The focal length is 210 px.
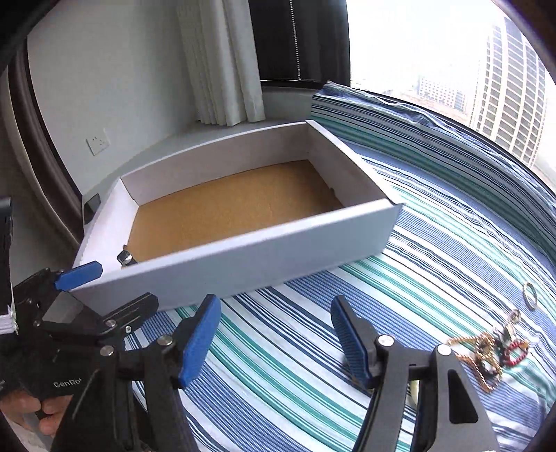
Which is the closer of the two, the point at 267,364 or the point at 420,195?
the point at 267,364

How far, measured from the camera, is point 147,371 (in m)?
0.055

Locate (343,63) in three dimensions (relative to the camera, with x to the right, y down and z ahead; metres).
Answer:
(0.227, -0.594, 0.507)

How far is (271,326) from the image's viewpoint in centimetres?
24.7

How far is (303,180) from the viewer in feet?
1.403

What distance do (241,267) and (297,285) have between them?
0.282 ft

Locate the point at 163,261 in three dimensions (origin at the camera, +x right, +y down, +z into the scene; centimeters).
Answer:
(-11.9, 2.3, 20.5)

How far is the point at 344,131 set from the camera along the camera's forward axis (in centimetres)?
54.6

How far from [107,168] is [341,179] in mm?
900

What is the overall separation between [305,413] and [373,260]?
0.743 feet

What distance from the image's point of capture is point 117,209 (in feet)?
1.172

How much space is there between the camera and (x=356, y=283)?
0.888ft

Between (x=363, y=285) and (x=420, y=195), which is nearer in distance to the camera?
(x=363, y=285)

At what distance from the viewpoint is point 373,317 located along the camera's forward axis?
23.6 cm

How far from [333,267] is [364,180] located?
0.131 m

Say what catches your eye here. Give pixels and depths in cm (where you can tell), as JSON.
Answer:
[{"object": "brown floor", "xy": [231, 210], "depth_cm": 39.1}, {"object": "thin metal ring", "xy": [529, 295]}]

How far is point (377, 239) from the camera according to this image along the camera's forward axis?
0.868ft

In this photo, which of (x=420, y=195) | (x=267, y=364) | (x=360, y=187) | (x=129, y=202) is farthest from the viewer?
(x=129, y=202)
